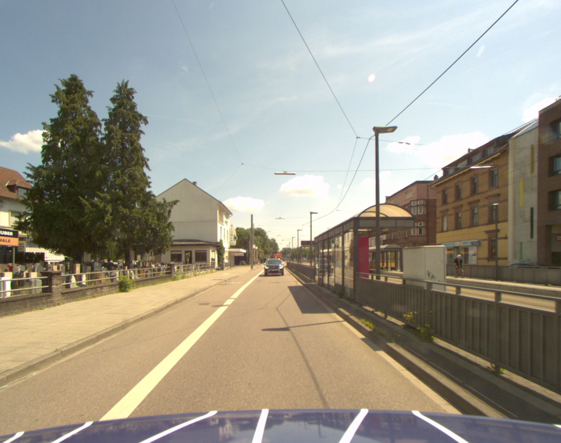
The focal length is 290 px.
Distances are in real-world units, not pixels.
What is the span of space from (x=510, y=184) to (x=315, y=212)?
2313 cm

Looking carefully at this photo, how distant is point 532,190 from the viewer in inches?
1132

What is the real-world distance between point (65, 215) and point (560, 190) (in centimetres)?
3900

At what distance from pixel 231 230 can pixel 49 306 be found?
4592 centimetres

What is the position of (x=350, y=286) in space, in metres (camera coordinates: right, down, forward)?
(2.22, 2.14, 9.45)

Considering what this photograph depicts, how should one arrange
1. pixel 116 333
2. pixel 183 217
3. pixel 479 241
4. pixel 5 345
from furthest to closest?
pixel 183 217 > pixel 479 241 > pixel 116 333 > pixel 5 345

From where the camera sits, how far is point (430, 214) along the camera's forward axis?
5028 cm

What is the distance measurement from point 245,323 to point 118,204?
17.6 metres

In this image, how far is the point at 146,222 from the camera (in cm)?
2392

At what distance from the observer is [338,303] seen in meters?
9.21

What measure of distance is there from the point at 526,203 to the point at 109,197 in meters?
36.3

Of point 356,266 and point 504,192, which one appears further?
point 504,192

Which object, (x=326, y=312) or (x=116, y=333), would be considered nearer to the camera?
(x=116, y=333)

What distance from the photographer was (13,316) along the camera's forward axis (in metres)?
6.75

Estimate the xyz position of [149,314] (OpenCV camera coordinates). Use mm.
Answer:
(-3929, 2772, 8193)

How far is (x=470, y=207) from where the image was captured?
3701 cm

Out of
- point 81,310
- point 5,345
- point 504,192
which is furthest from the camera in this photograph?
point 504,192

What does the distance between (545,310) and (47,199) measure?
103 ft

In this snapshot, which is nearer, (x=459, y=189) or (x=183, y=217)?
(x=459, y=189)

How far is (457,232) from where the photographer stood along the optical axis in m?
39.1

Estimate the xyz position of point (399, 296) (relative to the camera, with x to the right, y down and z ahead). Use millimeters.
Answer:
(2323, 1493, 5754)

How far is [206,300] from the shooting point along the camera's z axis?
11.7 m

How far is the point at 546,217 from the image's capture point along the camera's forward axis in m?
26.7
